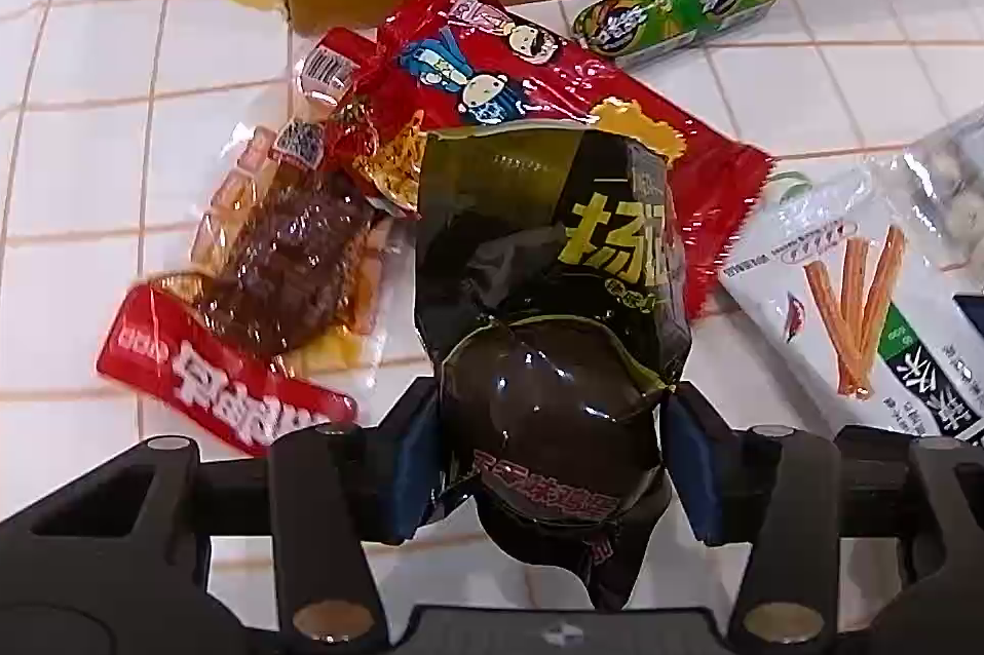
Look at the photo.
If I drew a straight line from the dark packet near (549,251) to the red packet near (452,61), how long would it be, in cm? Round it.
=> 10
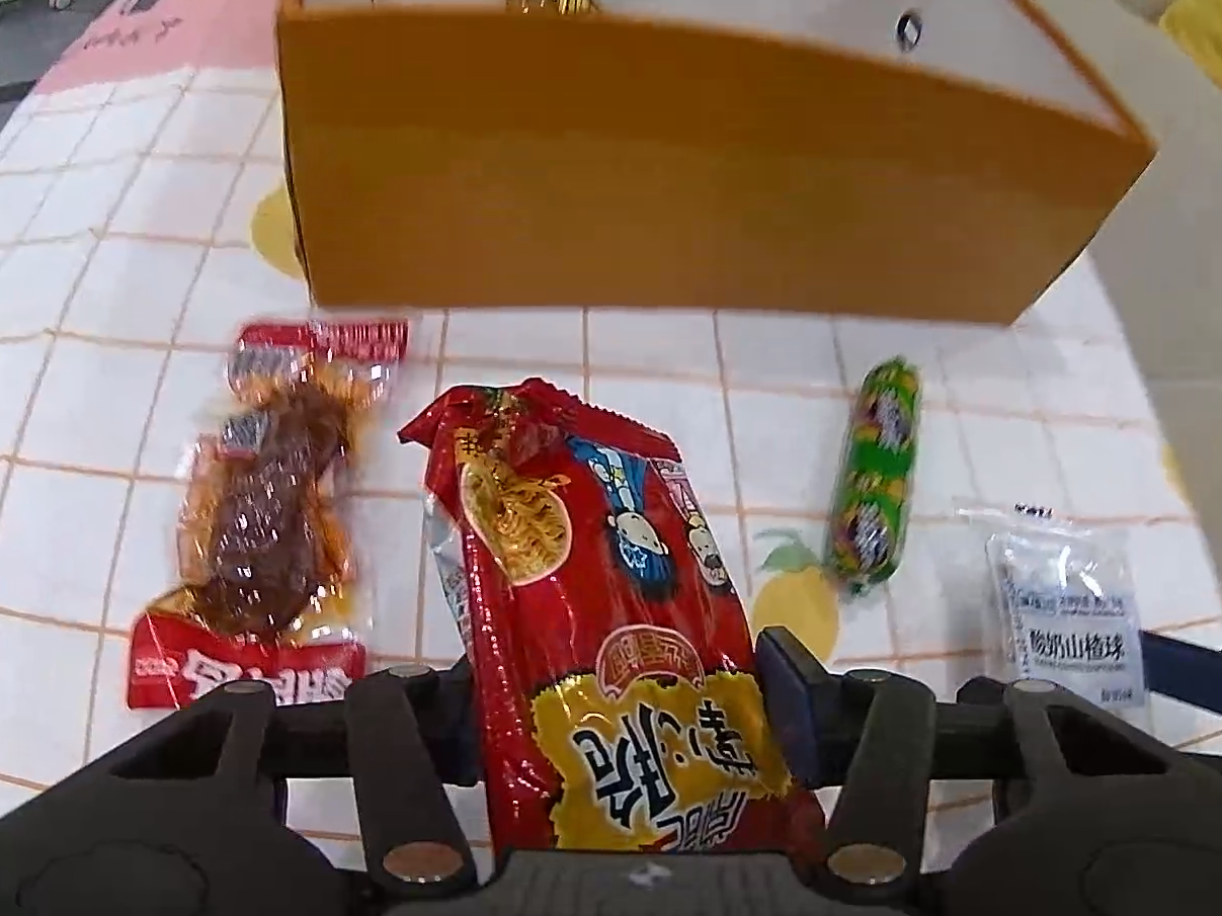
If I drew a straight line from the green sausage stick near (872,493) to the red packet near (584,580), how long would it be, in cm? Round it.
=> 13
